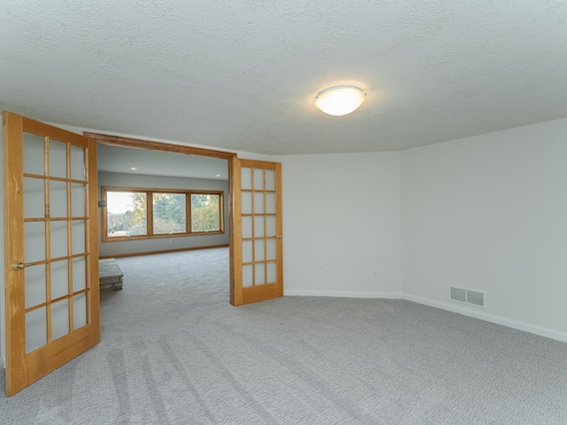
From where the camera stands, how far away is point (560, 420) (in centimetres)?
171

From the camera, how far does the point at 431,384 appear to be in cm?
207

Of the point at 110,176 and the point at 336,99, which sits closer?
the point at 336,99

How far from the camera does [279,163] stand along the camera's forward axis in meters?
4.33

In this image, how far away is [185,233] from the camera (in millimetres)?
9502

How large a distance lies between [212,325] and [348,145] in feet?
9.34

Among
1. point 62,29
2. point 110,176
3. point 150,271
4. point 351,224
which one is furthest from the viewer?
point 110,176

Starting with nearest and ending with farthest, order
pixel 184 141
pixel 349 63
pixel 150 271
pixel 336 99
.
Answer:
1. pixel 349 63
2. pixel 336 99
3. pixel 184 141
4. pixel 150 271

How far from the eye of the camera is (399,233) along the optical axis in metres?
4.15

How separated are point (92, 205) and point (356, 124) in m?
2.76

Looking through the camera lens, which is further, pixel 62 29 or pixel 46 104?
pixel 46 104

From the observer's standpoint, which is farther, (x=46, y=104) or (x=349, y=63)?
(x=46, y=104)

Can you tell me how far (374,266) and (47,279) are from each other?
12.6ft

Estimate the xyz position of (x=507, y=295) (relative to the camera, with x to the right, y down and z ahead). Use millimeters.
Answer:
(2555, 949, 3132)

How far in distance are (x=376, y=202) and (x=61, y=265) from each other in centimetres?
385

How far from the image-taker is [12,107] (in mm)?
2312

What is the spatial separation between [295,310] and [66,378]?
2.37m

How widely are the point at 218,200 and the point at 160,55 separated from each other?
9.08m

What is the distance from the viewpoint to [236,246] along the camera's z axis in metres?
3.89

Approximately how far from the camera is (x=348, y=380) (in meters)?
2.14

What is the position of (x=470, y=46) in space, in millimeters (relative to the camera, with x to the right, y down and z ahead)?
(1012, -897, 1487)

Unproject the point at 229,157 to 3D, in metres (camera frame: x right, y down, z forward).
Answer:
(-0.76, -0.78, 3.93)

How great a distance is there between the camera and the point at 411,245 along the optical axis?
159 inches
